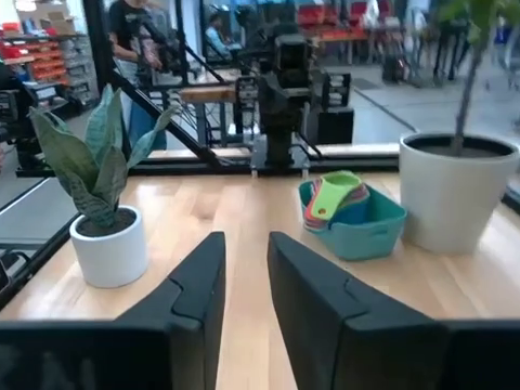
[request] I need to line up with the cups at (335, 200). How far sideways? [millimetres] Reply in plain English.
[reply] Roughly 149 mm right for the cups at (335, 200).
[request] If the hand keeps moving straight where it points, how far until the fingertips are level with the basket at (366, 235)? [millimetres] Reply in plain English.
[reply] 307 mm more.
[request] how far is the basket at (366, 235) off the gripper centerline, left or right? [millimetres] Reply in plain English.
[reply] I'd say 184 mm right.
[request] What's the remaining forward stroke to the cups at (335, 200)? [millimetres] Reply in plain English.
[reply] It's 338 mm.
